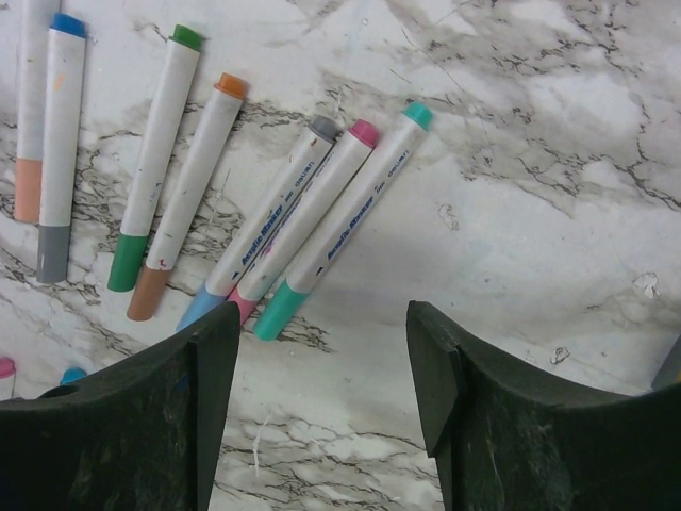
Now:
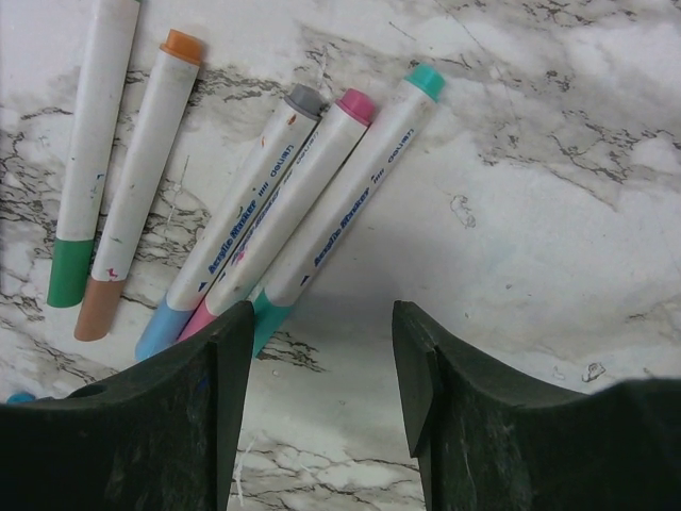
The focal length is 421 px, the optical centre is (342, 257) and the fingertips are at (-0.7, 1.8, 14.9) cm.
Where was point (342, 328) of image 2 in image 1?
[350, 314]
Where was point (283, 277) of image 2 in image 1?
[302, 268]
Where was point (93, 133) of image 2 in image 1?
[157, 150]
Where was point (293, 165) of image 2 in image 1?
[313, 178]
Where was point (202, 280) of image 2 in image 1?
[236, 270]
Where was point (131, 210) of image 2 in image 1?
[182, 212]
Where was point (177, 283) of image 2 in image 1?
[215, 272]
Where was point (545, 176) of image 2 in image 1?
[514, 189]
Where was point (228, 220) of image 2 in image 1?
[259, 221]
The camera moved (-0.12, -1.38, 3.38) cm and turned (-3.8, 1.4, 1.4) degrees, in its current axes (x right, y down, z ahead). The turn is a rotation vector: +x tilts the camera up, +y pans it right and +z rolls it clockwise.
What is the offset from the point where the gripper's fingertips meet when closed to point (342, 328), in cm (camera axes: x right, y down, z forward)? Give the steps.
Same point in image 1: (350, 314)
Lens distortion: small
With the camera's turn undone = (350, 314) rotated by (3.8, -1.4, -1.4) degrees = (341, 286)
Disparity in y = 286 − 328 = -42 px
Pixels from centre = 286 − 257 = 29 px
Depth = (focal length × move down − pixels from centre × move ahead) ÷ disparity = (421 × (-1.38) − 29 × 3.38) ÷ (-42) = (-580.98 − 98.02) ÷ (-42) = -679 ÷ (-42) = 16.2 cm
Right of the camera = (x − centre x) × depth ÷ focal length = (342 − 342) × 16.2 ÷ 421 = 0.0 cm
Down from the camera = (y − centre y) × depth ÷ focal length = (328 − 257) × 16.2 ÷ 421 = 2.7 cm
Offset = (right, down, depth) − fingertips = (0.0, 2.7, 16.2) − (-0.7, 1.8, 14.9) = (0.7, 0.9, 1.3) cm
Between the fingers? maybe
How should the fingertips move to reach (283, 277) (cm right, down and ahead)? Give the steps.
Same point in image 1: (302, 268)
Lens distortion: small
With the camera's turn undone = (302, 268) rotated by (3.8, -1.4, -1.4) degrees = (292, 241)
Disparity in y = 241 − 277 = -36 px
Pixels from centre = 241 − 257 = -16 px
Depth = (focal length × move down − pixels from centre × move ahead) ÷ disparity = (421 × (-1.38) − (-16) × 3.38) ÷ (-36) = (-580.98 − (-54.08)) ÷ (-36) = -526.9 ÷ (-36) = 14.6 cm
Right of the camera = (x − centre x) × depth ÷ focal length = (283 − 342) × 14.6 ÷ 421 = -2.0 cm
Down from the camera = (y − centre y) × depth ÷ focal length = (277 − 257) × 14.6 ÷ 421 = 0.7 cm
Offset = (right, down, depth) − fingertips = (-2.0, 0.7, 14.6) − (-0.7, 1.8, 14.9) = (-1.3, -1.1, -0.3) cm
Between the fingers? maybe
